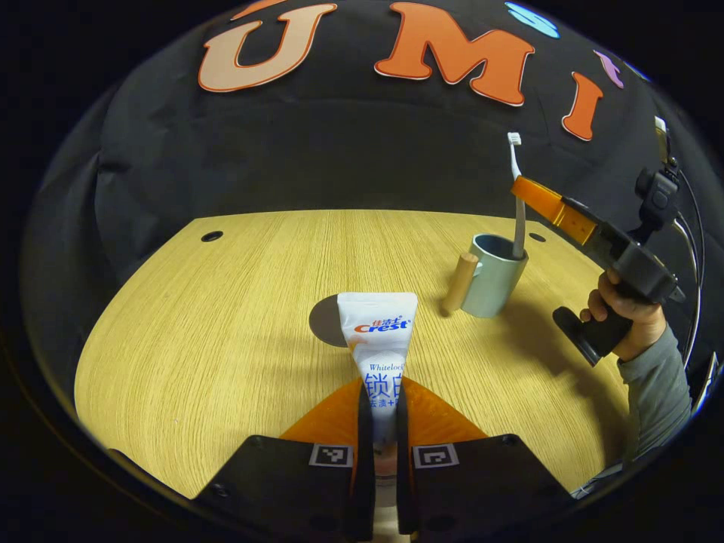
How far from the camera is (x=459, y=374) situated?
0.772 feet

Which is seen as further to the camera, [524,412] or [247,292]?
[247,292]

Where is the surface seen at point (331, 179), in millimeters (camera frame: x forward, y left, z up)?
(640, 91, 296)

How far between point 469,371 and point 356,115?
0.670m

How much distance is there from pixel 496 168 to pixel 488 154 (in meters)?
0.060

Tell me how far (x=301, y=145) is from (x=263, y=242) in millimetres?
328

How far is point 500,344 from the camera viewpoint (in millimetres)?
270

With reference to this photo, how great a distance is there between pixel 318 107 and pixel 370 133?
0.165 meters

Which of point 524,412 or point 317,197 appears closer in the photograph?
point 524,412

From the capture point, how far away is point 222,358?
0.794 ft

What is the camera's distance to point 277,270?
407 millimetres

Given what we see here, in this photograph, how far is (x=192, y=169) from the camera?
1.801 feet

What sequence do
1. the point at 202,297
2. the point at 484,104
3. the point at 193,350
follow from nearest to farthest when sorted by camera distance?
the point at 193,350
the point at 202,297
the point at 484,104

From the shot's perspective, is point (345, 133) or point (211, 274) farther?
point (345, 133)

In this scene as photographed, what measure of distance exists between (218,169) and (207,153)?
7.5cm

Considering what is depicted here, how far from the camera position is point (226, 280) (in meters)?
0.372

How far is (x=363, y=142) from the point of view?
22.16 inches

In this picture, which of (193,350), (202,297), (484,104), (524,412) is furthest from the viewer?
(484,104)

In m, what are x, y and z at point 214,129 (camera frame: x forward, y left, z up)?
(0.476, 0.434, 0.460)

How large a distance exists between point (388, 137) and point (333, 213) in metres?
0.284

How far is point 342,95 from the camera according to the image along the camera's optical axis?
459mm

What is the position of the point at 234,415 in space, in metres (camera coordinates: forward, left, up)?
(0.179, 0.135, -0.164)

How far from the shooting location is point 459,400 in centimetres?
20.5
